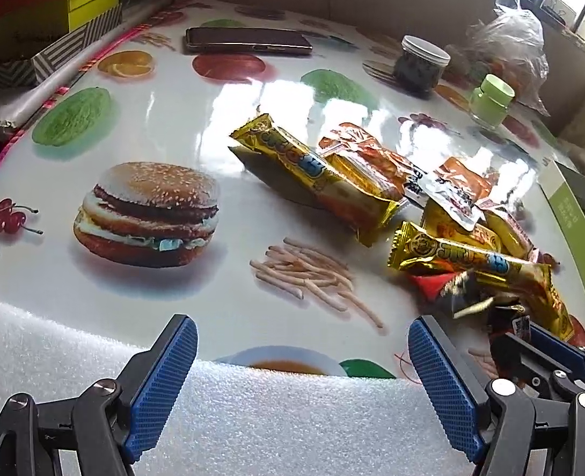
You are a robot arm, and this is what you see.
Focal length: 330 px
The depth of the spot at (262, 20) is 0.460 m.
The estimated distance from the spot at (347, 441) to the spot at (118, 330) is 0.126 m.
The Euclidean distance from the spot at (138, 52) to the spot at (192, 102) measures 0.148 m.
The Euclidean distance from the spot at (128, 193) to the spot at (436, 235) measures 0.214 m.
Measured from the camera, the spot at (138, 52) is 0.322 m away.
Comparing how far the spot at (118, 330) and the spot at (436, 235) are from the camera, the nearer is the spot at (118, 330).
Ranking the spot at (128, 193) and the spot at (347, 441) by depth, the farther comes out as the spot at (128, 193).
